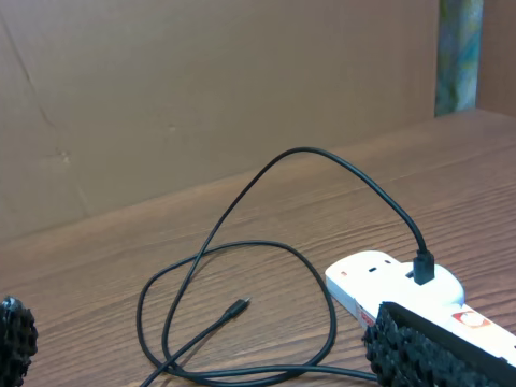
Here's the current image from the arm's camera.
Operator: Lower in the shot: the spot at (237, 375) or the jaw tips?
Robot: The spot at (237, 375).
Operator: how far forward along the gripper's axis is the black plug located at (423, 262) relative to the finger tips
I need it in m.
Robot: 0.14 m.
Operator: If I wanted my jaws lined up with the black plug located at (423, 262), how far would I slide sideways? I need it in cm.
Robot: Right 16 cm.
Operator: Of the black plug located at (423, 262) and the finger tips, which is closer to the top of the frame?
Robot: The black plug located at (423, 262).
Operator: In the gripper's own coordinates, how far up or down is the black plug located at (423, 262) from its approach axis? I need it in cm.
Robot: Down 8 cm.
